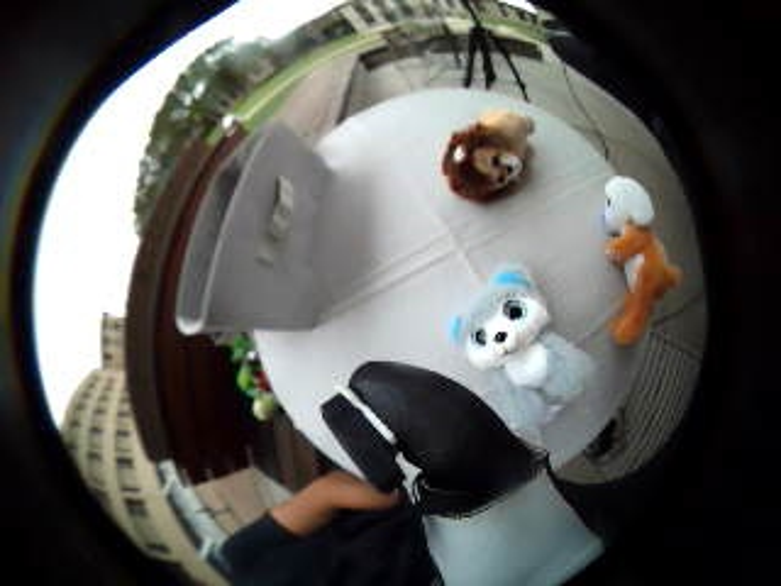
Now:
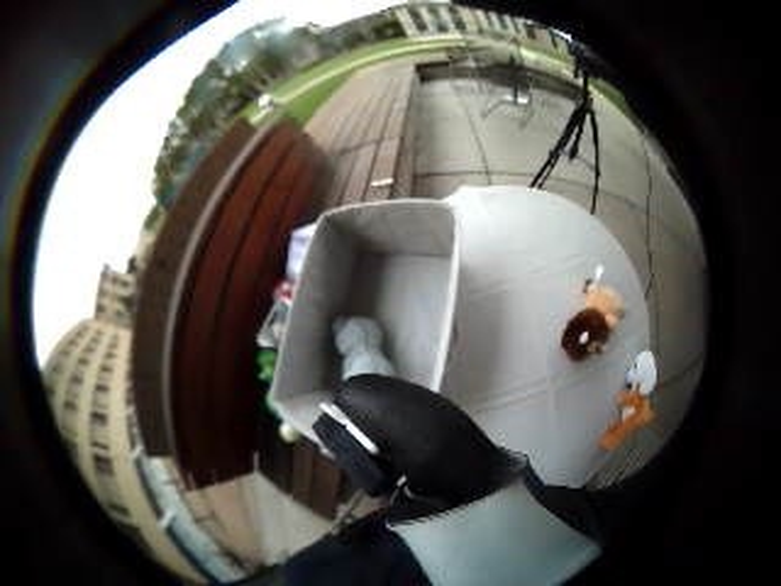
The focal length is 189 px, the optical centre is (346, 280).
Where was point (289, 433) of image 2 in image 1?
[261, 411]
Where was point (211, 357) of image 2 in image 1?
[190, 351]
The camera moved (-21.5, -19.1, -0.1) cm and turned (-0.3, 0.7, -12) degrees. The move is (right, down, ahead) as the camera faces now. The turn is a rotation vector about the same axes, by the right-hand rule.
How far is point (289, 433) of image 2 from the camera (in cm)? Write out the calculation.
Match in image 1: (261, 411)
Lens distortion: too large to triangulate
Depth by eye ≈ 64.9 cm
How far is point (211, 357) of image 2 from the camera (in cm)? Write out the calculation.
Match in image 1: (190, 351)
Lens distortion: too large to triangulate
Depth by eye ≈ 75.2 cm
